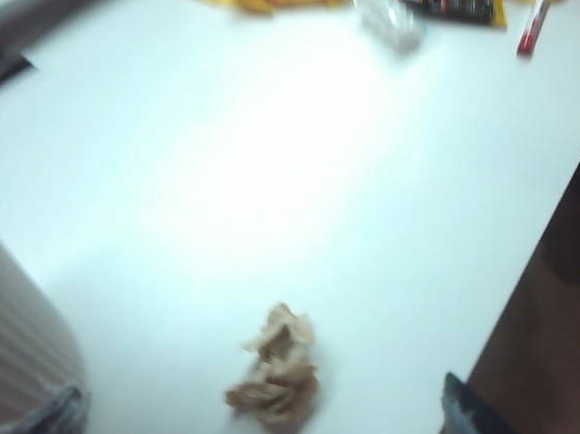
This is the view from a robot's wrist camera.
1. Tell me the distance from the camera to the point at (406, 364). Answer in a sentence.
Along the camera's viewing axis, the point at (406, 364) is 14.4 inches out.
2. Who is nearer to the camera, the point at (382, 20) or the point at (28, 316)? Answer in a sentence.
Measured from the camera, the closer of the point at (382, 20) and the point at (28, 316) is the point at (28, 316).
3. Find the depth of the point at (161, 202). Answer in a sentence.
The point at (161, 202) appears at a camera distance of 17.5 inches.
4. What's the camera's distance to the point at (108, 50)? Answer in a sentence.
The distance between the camera and the point at (108, 50) comes out to 22.0 inches.
